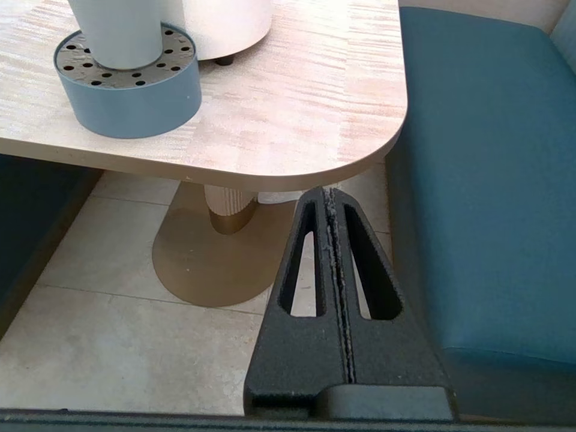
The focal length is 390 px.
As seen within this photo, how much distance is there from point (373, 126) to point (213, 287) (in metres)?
0.814

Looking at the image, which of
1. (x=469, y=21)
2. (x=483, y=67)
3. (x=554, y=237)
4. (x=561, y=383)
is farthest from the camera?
(x=469, y=21)

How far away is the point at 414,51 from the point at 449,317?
786 millimetres

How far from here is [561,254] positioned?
0.650 meters

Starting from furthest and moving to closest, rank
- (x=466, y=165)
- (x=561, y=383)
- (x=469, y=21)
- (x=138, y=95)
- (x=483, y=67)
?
(x=469, y=21) > (x=483, y=67) > (x=466, y=165) > (x=561, y=383) > (x=138, y=95)

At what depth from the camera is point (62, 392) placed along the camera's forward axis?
0.877m

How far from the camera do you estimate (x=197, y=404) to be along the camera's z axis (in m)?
0.872

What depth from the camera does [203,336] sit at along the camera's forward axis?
38.29 inches

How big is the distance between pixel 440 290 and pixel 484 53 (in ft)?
2.603

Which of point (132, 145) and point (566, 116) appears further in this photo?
point (566, 116)

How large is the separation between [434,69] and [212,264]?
80.8 cm

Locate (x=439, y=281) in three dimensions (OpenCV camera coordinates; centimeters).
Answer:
(24.5, 10.7, 62.5)

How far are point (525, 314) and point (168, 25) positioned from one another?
618mm

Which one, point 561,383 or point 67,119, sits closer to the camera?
point 67,119

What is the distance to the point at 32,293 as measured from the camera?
1027 millimetres

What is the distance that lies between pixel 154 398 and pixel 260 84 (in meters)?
0.782

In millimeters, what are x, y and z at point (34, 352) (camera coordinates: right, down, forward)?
(-621, 334, 931)

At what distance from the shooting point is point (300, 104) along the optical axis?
0.384m

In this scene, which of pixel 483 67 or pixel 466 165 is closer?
pixel 466 165

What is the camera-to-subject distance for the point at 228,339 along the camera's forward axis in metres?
0.971

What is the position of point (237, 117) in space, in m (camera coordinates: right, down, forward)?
(-0.049, -0.093, 0.367)

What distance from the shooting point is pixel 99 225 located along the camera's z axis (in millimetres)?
1177

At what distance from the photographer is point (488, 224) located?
0.683 metres
